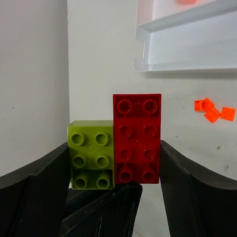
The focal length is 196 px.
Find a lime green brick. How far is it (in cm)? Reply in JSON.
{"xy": [91, 154], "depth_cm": 13.0}
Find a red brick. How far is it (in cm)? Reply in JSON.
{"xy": [136, 138], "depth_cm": 12.9}
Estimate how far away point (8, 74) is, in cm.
63.2
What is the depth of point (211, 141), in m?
0.270
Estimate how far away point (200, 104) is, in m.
0.273
